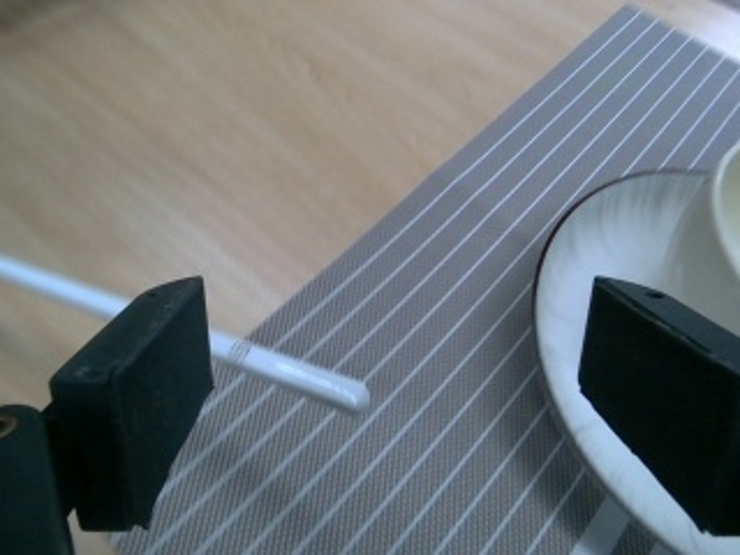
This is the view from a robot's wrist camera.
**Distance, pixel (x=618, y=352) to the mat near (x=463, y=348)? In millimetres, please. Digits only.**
138

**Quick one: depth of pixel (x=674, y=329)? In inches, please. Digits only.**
3.1

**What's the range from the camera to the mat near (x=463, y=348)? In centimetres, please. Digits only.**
22.6

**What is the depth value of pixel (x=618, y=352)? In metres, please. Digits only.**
0.089

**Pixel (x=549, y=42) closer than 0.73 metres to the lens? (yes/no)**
yes

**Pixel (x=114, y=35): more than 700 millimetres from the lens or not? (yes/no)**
no

